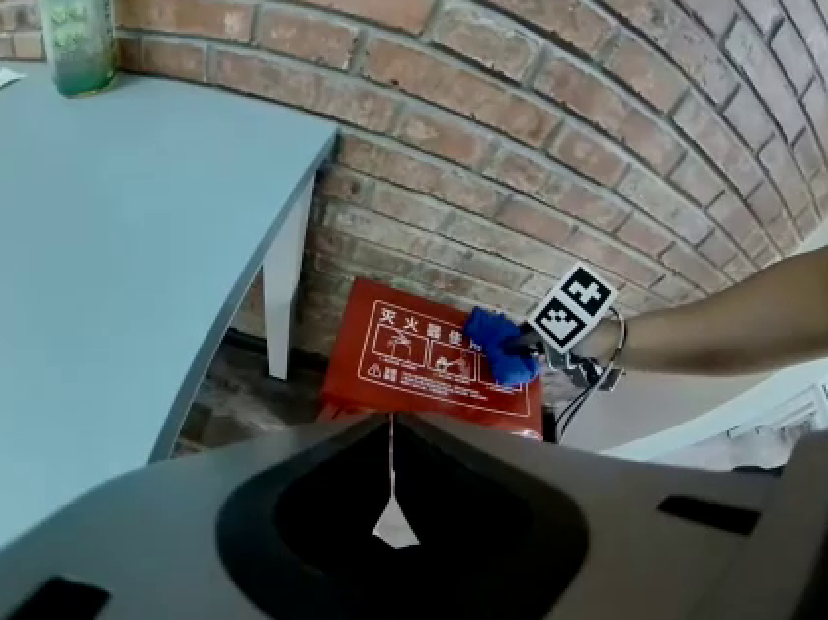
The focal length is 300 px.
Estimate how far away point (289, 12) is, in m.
0.254
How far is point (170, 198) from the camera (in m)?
0.193
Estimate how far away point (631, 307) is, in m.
0.539
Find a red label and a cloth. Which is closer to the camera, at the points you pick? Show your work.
Red label: pixel (404, 352), depth ≈ 43.9 cm
Cloth: pixel (487, 330), depth ≈ 48.5 cm
Depths: 43.9 < 48.5
Answer: red label
